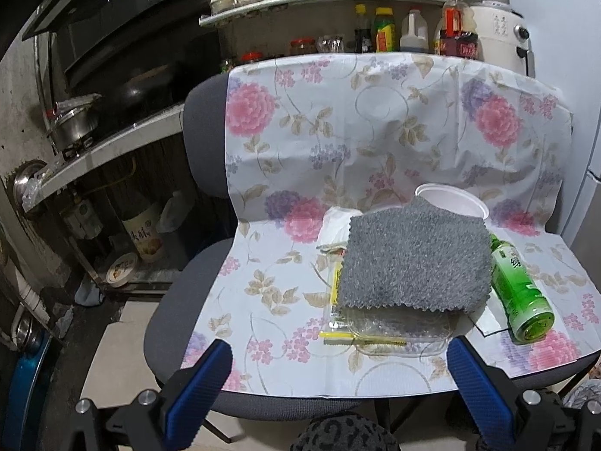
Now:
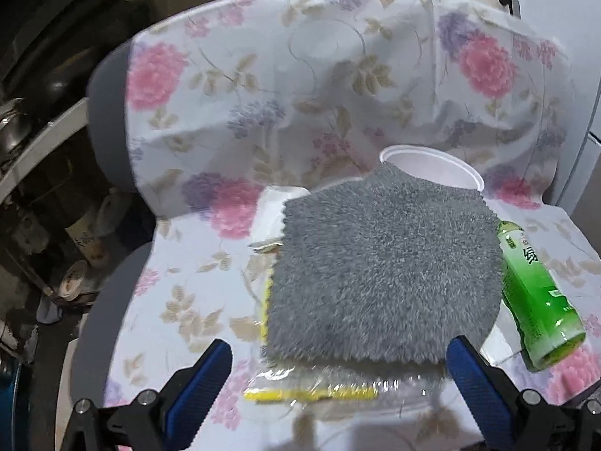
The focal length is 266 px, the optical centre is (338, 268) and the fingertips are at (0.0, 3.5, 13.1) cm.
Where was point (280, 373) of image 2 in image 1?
[343, 323]
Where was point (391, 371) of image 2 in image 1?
[416, 325]
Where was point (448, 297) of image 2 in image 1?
[451, 277]
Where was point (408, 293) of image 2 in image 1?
[428, 273]
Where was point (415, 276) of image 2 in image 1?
[433, 264]
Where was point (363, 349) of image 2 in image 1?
[401, 299]
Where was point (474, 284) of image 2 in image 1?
[469, 272]
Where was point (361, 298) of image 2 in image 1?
[401, 273]
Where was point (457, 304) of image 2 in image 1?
[457, 281]
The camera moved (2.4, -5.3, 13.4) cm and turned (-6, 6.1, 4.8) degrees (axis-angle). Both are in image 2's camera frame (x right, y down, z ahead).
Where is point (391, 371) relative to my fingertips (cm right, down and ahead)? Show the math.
In image 1: (416, 325)
Lens distortion: small
With the camera's turn undone = (416, 325) rotated by (6, -6.1, -4.8) degrees = (388, 290)
Shift in y = 290 - 371 = -81 px
Pixels from centre = 290 - 268 = 22 px
Depth = (focal length × move down - pixels from centre × move ahead) / shift = (266 × (-5.3) - 22 × 13.4) / (-81) = (-1409.8 - 294.8) / (-81) = -1704.6 / (-81) = 21.0 cm
Right of the camera ≈ 4.5 cm
Down from the camera ≈ 8.7 cm
From the fingertips = (right, down, depth) - fingertips = (4.5, 8.7, 21.0) - (0.0, 3.5, 13.1) = (4.5, 5.2, 7.9) cm
Is that point where the fingertips would close? no
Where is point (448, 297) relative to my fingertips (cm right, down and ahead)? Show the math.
In image 1: (451, 277)
Lens distortion: small
With the camera's turn undone = (451, 277) rotated by (6, -6.1, -4.8) degrees = (418, 241)
Shift in y = 241 - 297 = -56 px
Pixels from centre = 241 - 268 = -27 px
Depth = (focal length × move down - pixels from centre × move ahead) / shift = (266 × (-5.3) - (-27) × 13.4) / (-56) = (-1409.8 - (-361.8)) / (-56) = -1048 / (-56) = 18.7 cm
Right of the camera ≈ 8.3 cm
Down from the camera ≈ 2.2 cm
From the fingertips = (right, down, depth) - fingertips = (8.3, 2.2, 18.7) - (0.0, 3.5, 13.1) = (8.3, -1.3, 5.6) cm
Is that point where the fingertips would close? no
